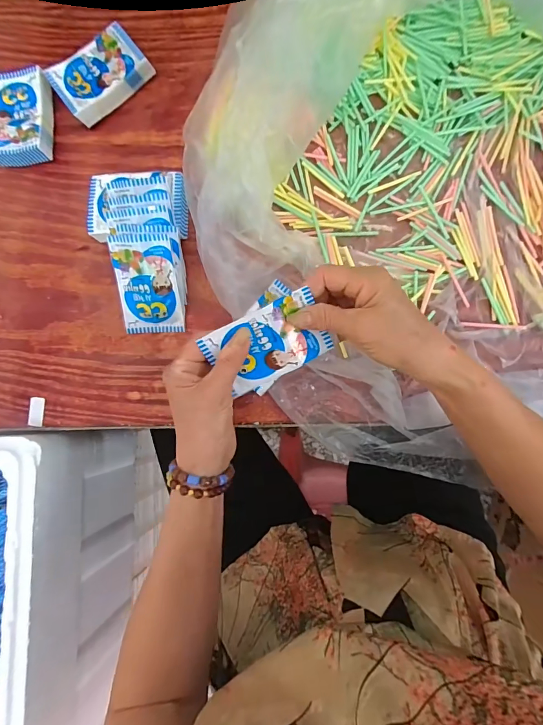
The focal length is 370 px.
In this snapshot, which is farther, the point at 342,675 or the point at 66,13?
the point at 66,13

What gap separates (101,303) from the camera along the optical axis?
0.431 meters

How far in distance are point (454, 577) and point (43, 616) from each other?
0.432 meters

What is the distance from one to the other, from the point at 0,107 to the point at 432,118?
49.8 cm

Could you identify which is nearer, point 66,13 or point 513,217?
point 513,217

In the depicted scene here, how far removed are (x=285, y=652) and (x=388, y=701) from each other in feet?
0.282

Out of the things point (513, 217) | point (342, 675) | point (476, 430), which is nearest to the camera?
point (342, 675)

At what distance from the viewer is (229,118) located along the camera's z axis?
321 millimetres

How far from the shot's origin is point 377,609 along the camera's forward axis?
1.124ft

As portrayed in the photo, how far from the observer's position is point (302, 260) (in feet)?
1.235

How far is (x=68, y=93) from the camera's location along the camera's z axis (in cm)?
43.5

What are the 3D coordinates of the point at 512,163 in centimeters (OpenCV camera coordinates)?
(25.3, -20.9, 39.2)

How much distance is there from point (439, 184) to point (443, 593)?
41.3 cm

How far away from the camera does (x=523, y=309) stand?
0.375 m

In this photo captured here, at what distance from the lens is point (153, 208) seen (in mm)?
386

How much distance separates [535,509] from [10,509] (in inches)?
19.27

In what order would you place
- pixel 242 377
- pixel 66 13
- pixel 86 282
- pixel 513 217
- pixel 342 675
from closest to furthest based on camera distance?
pixel 342 675 → pixel 242 377 → pixel 513 217 → pixel 86 282 → pixel 66 13

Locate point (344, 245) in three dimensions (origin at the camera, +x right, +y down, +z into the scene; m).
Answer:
(0.079, -0.125, 0.402)

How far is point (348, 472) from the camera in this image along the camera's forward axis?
564mm

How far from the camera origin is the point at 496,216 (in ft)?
1.275

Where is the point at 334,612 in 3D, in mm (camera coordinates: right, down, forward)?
(59, 233, 350)

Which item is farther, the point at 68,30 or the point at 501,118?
the point at 68,30

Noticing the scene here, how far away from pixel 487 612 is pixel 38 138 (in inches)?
27.10
